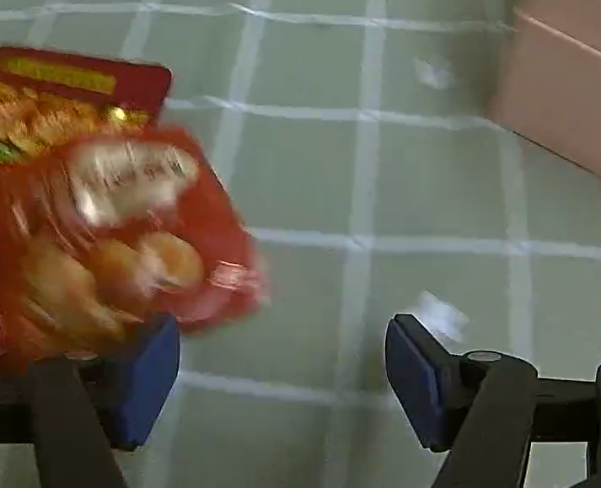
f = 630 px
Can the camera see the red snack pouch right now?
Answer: Yep
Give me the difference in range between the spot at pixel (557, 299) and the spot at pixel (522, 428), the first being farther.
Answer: The front-to-back separation from the spot at pixel (522, 428) back to the spot at pixel (557, 299) is 107 millimeters.
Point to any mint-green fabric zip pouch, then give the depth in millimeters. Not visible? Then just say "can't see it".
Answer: can't see it
